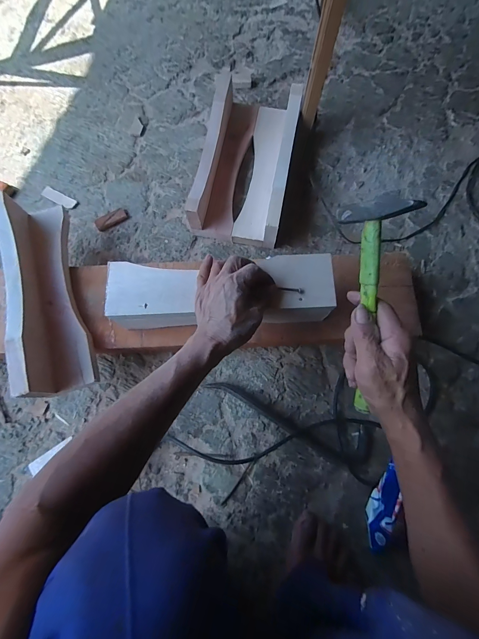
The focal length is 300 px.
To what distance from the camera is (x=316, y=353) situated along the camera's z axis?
564 millimetres

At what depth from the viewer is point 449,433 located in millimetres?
528

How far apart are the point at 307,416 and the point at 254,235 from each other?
35.2 centimetres

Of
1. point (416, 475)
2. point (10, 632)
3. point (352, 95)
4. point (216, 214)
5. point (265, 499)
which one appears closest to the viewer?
point (10, 632)

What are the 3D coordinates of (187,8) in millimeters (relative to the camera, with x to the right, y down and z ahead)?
(-133, -794, 774)

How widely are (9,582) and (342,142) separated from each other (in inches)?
33.08

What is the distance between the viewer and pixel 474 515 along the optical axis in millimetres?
502

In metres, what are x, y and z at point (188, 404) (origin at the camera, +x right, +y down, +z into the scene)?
(-0.093, 0.153, 0.545)

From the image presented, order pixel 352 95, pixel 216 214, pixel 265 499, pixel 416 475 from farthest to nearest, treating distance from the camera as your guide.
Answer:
1. pixel 352 95
2. pixel 216 214
3. pixel 265 499
4. pixel 416 475

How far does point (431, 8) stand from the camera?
0.77m

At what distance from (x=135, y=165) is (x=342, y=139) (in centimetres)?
46.7

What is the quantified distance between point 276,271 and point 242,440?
298mm

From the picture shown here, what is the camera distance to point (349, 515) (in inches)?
19.51

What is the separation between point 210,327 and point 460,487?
51.4 centimetres

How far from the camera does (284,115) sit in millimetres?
630

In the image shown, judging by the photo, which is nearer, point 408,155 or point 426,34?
point 408,155

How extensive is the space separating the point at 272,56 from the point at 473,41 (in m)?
0.49

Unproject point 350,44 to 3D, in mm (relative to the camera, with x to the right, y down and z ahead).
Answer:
(273, -676, 746)

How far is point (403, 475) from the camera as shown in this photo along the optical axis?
1.025 ft

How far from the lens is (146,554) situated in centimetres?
18.2

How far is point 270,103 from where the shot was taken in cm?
71.3

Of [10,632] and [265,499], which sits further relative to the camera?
[265,499]

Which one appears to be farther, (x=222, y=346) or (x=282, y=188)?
(x=282, y=188)
